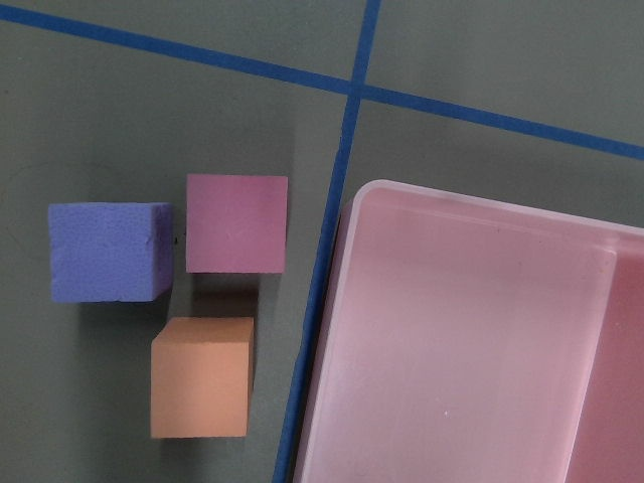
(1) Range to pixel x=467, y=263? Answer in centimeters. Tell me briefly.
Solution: In this image, the depth of pixel x=467, y=263 is roughly 35.8 cm.
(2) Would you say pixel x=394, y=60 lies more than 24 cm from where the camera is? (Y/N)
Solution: Y
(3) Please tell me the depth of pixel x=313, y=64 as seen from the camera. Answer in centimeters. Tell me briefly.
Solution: Pixel x=313, y=64 is at a depth of 33.6 cm.
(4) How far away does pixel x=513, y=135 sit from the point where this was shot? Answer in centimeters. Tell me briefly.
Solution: The range from the camera to pixel x=513, y=135 is 35.5 cm.
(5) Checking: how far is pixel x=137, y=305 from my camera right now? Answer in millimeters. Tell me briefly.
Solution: Pixel x=137, y=305 appears at a camera distance of 339 mm.
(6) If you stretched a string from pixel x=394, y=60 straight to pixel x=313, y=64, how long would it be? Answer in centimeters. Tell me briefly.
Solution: The straight-line distance between pixel x=394, y=60 and pixel x=313, y=64 is 6.0 cm.
